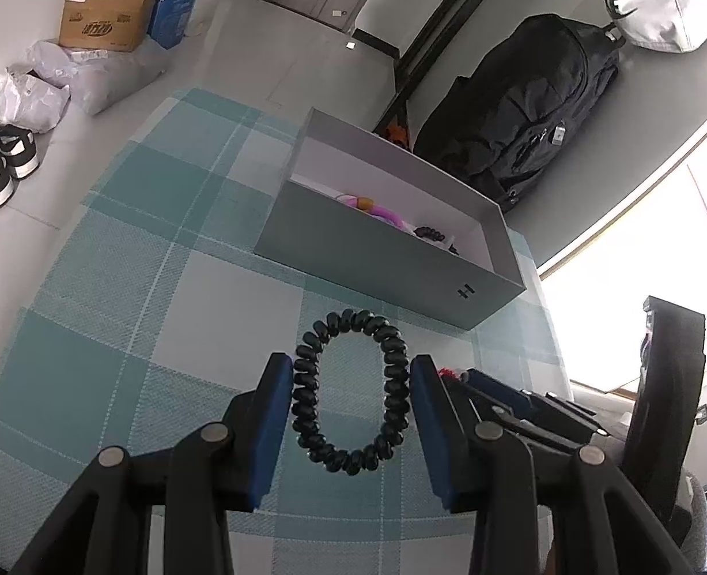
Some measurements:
The spot at pixel (x=199, y=187) — depth? Use a full sentence.
=> The z-distance from the camera to the spot at pixel (x=199, y=187) is 216mm.
How far is the spot at pixel (x=419, y=267) from where the picture was taken? Use a full sentence.
=> From the lens, the spot at pixel (x=419, y=267) is about 215mm away.
Who's closer to the camera, the spot at pixel (x=176, y=142) or the spot at pixel (x=590, y=238)? Use a full sentence.
=> Of the spot at pixel (x=176, y=142) and the spot at pixel (x=590, y=238), the camera is closer to the spot at pixel (x=176, y=142).
Report the depth value at the spot at pixel (x=74, y=293). Use a full sentence.
=> By my estimate, the spot at pixel (x=74, y=293) is 139mm from the camera.
Would you say the spot at pixel (x=477, y=61) is behind the spot at pixel (x=203, y=7), depth-wise, from the camera's view?
=> no
